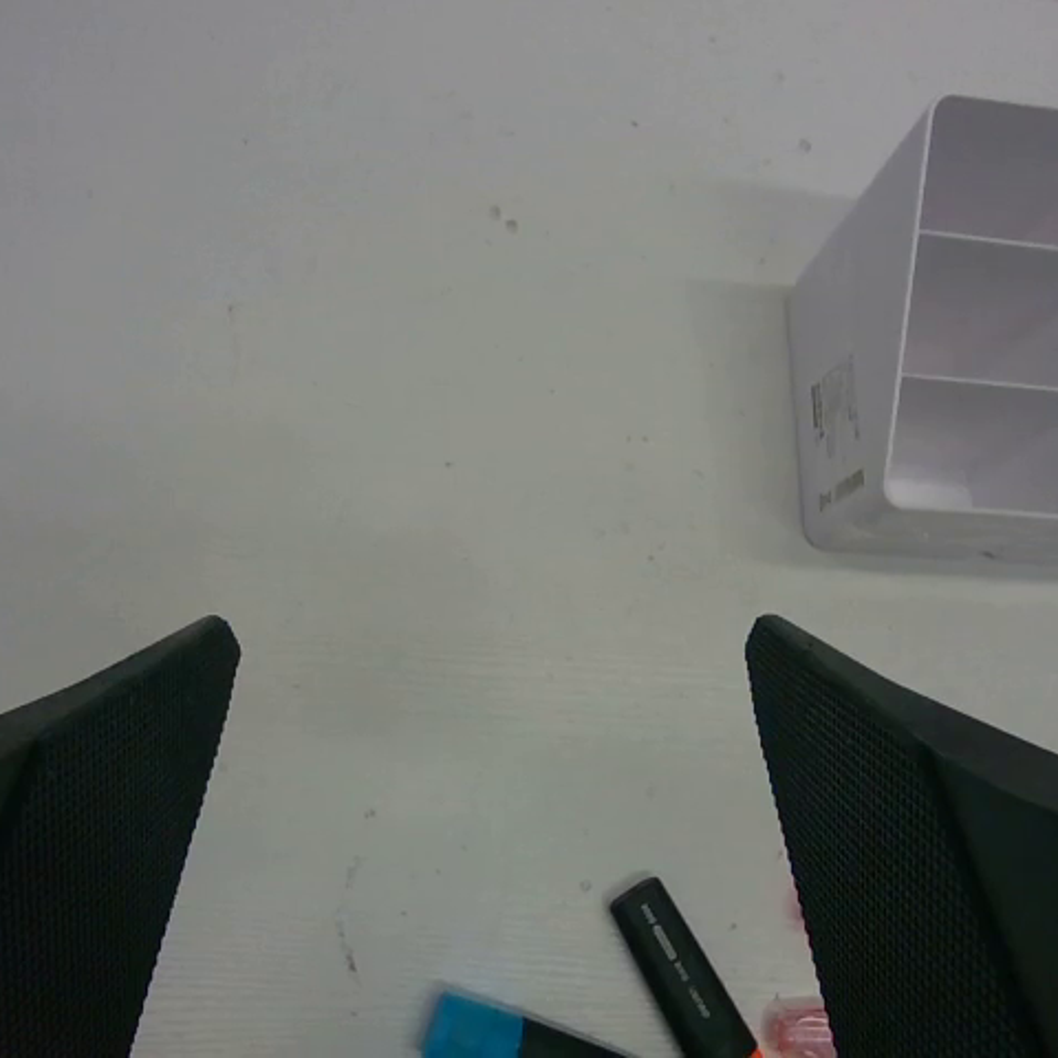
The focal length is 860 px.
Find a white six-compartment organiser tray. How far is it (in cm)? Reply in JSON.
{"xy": [1006, 314], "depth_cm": 37.7}
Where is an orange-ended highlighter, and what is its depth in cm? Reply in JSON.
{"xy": [702, 1015], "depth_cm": 33.1}
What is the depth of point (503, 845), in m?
0.351
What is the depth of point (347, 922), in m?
0.335
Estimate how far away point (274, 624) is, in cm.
36.1
